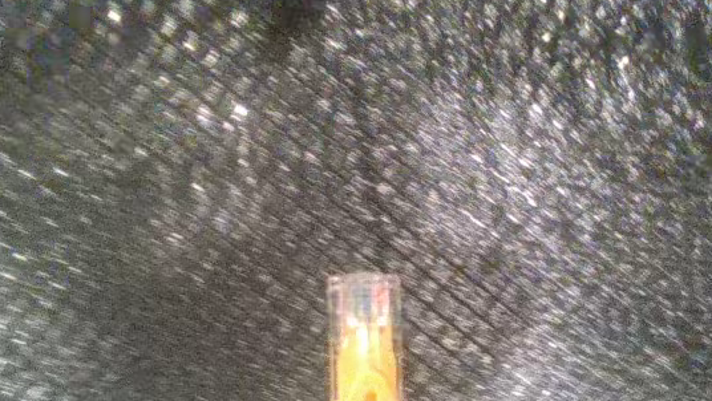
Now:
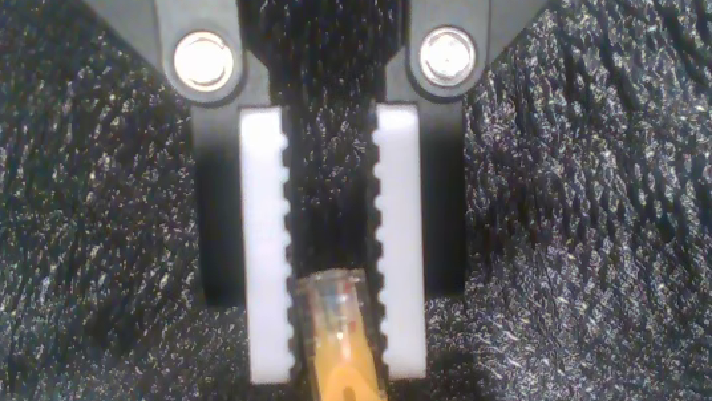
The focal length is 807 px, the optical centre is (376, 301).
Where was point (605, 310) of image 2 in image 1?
[554, 94]
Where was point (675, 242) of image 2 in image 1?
[648, 7]
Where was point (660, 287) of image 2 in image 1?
[625, 66]
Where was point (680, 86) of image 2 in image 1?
out of view
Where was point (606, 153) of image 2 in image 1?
out of view
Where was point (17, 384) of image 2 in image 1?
out of view
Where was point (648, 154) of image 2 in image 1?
out of view
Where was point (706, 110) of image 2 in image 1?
out of view
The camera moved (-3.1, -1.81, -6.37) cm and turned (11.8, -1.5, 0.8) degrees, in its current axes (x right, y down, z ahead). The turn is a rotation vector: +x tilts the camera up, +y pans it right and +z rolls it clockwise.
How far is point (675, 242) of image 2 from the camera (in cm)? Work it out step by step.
Same point in image 1: (648, 7)
Lens distortion: small
Corrected for the turn = (648, 7) rotated by (-11.8, 1.5, -0.8) degrees = (654, 179)
Shift in y = 179 - 242 = -63 px
Pixels from centre = 179 - 301 = -122 px
Depth = (focal length * move down - pixels from centre * move ahead) / shift = (807 * (-1.81) - (-122) * (-6.37)) / (-63) = (-1460.67 - 777.14) / (-63) = -2237.81 / (-63) = 35.5 cm
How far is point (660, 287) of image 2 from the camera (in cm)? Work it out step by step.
Same point in image 1: (625, 66)
Lens distortion: small
Corrected for the turn = (625, 66) rotated by (-11.8, 1.5, -0.8) degrees = (636, 234)
Shift in y = 234 - 287 = -53 px
Pixels from centre = 234 - 301 = -67 px
Depth = (focal length * move down - pixels from centre * move ahead) / shift = (807 * (-1.81) - (-67) * (-6.37)) / (-53) = (-1460.67 - 426.79) / (-53) = -1887.46 / (-53) = 35.6 cm
